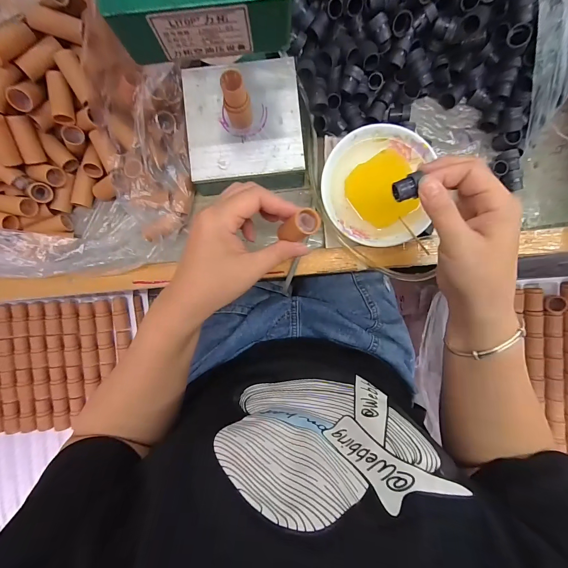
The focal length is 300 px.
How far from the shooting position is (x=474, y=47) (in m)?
0.332

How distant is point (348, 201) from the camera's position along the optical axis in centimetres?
34.9

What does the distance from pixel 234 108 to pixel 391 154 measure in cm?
17.7

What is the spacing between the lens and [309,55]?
1.023ft

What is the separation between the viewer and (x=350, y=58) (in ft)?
1.025

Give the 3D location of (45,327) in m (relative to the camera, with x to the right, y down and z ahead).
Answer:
(-0.426, 0.078, 0.532)

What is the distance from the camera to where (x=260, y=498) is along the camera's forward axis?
7.25 inches

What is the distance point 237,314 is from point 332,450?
0.239 m

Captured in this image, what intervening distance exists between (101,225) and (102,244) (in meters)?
0.034

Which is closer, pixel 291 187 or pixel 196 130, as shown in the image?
pixel 196 130

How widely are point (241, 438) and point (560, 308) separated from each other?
51.6 centimetres

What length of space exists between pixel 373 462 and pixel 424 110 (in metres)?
0.386

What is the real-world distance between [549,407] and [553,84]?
1.500 ft

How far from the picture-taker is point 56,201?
346mm

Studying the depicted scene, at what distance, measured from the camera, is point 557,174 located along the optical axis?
365 millimetres

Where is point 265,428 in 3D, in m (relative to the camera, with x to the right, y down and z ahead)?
(-0.015, 0.117, 0.241)

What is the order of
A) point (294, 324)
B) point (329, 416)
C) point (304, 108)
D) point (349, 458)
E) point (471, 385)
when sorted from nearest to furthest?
point (349, 458) < point (329, 416) < point (471, 385) < point (304, 108) < point (294, 324)

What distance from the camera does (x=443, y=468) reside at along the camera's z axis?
7.94 inches

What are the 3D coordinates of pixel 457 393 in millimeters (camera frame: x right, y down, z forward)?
(177, 112, 304)

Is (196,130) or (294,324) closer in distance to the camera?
(196,130)

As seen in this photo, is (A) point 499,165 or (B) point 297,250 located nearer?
(B) point 297,250

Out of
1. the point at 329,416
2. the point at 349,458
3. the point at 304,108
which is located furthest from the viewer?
the point at 304,108

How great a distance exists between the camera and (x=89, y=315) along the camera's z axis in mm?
538
